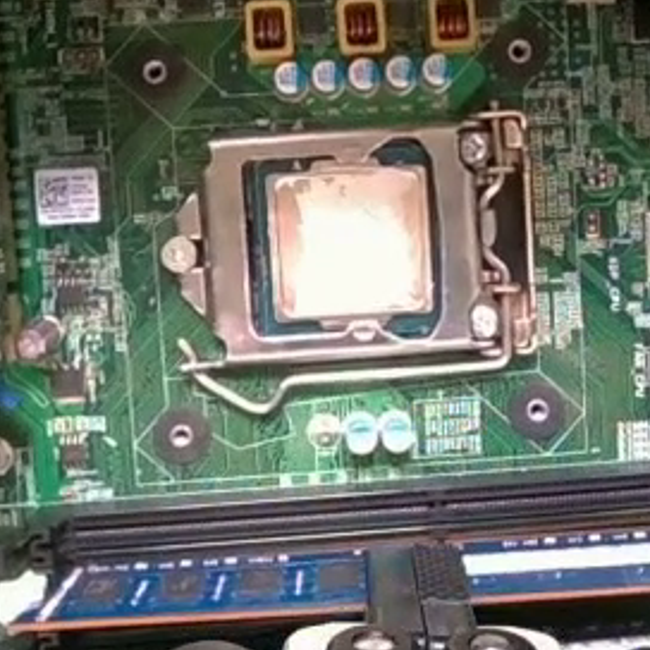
- Does the width of the CPU socket exceed 2 cm?
- Yes.
- The CPU socket, length end to end in centimetres? A rough figure will do.
- 7 cm.
- How far does the CPU socket lie from the point of view of this shot in centimetres? A rough figure will do.
- 19 cm.
